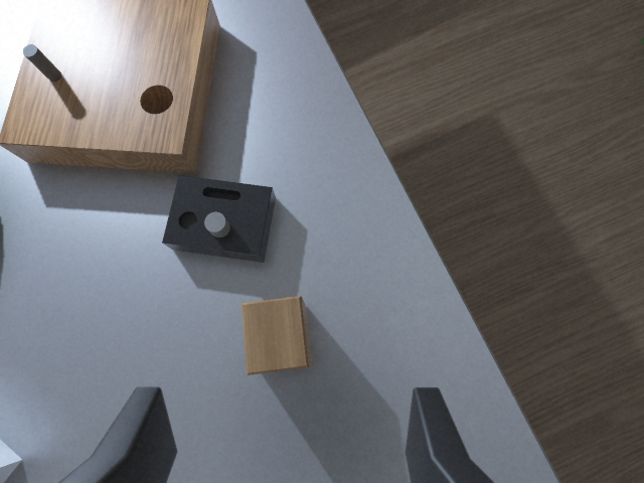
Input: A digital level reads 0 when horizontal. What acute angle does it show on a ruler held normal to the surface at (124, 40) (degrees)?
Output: Around 90°.
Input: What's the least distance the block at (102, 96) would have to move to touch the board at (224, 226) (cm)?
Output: Around 1.0 cm.
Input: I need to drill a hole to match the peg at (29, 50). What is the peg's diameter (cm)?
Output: Around 0.9 cm.
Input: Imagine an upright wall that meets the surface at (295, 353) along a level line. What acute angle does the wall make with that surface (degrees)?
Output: Around 90°.
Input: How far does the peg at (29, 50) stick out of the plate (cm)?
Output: Around 2.6 cm.
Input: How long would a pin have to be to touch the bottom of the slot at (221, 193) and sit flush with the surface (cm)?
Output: Around 0.8 cm.
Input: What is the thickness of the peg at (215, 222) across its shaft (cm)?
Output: Around 1.3 cm.
